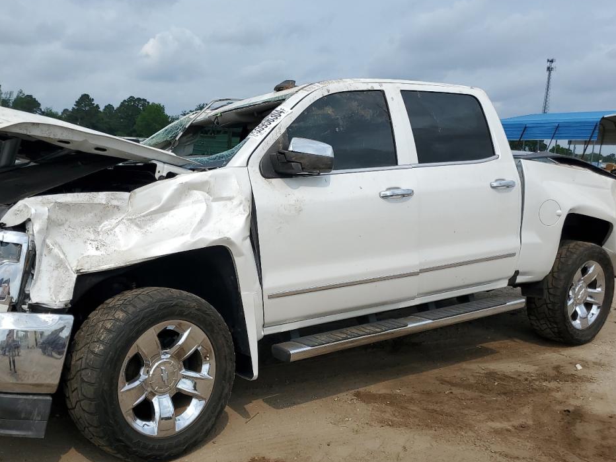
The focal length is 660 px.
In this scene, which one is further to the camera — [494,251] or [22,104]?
[22,104]

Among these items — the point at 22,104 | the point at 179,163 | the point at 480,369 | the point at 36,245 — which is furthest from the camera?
the point at 22,104

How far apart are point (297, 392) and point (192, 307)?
1.43 m

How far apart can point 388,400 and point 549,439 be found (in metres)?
0.99

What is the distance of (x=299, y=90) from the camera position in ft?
13.6

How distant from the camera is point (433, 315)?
457 centimetres

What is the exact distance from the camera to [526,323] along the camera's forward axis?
651 centimetres

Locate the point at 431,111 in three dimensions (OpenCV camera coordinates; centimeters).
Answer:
(86, -83, 466)

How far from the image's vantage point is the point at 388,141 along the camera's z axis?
433cm

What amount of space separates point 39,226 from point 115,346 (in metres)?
0.66

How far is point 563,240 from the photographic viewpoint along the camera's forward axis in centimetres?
576

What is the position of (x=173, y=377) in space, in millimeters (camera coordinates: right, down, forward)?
(-686, 745, 3302)

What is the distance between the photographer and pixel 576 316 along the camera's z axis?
5.70 metres

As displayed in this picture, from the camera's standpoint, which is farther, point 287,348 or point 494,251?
point 494,251

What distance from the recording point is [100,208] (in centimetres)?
317

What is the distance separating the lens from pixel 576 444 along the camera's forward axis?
12.7 feet

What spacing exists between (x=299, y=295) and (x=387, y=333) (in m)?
0.70

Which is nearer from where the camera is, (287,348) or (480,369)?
(287,348)

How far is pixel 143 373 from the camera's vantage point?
3.19 metres

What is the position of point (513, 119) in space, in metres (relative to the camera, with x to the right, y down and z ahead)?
(10.00, -5.44, 32.93)

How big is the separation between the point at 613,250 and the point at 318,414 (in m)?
3.38

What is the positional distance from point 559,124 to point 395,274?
26781 mm

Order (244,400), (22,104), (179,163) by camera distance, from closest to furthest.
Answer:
(179,163), (244,400), (22,104)
